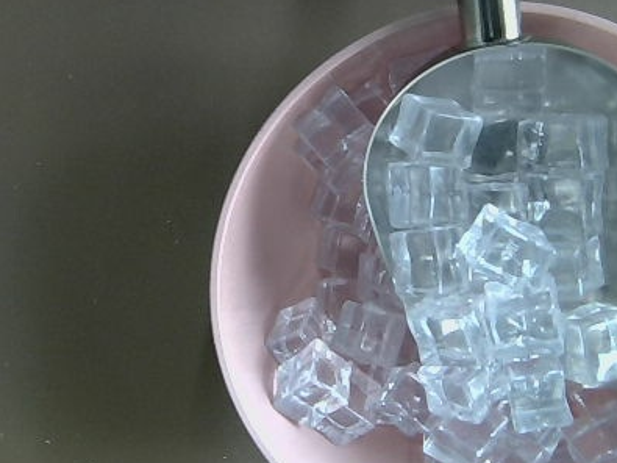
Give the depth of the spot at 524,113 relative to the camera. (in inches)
9.8 inches
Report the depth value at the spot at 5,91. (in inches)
13.3 inches
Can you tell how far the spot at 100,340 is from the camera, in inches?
14.0 inches
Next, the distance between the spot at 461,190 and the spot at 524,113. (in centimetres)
3.4 centimetres
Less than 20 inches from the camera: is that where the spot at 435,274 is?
yes
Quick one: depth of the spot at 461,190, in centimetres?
26.0 centimetres
